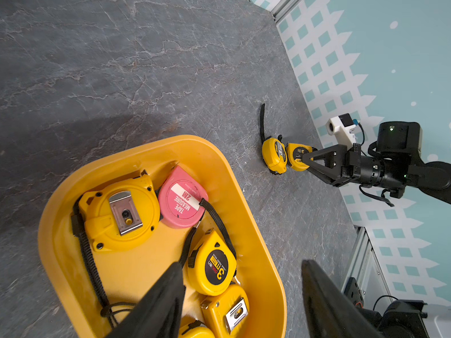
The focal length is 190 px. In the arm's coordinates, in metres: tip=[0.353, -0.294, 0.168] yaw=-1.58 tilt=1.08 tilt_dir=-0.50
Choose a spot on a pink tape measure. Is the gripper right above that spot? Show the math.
Pink tape measure: pixel (181, 193)
Going straight down, the gripper lands at: (146, 265)
Error right in the image ~ 0.018 m
Error up in the image ~ 0.070 m
Image right, in the arm's axes = (cos(yaw), sin(yaw)) = (cos(-1.58), sin(-1.58)) = (-0.009, -1.000)
Image up, in the arm's axes = (-sin(yaw), cos(yaw)) = (1.000, -0.009)
Move = error right * image right + error up * image up = 0.018 * (-0.009, -1.000) + 0.070 * (1.000, -0.009) = (0.070, -0.019) m
Goal = tip + move = (0.353, -0.294) + (0.070, -0.019) = (0.423, -0.313) m
Length of the move = sqrt(0.070**2 + (-0.019)**2) = 0.073 m
Lined up (within 0.02 m)? 0.073 >= 0.02, so no
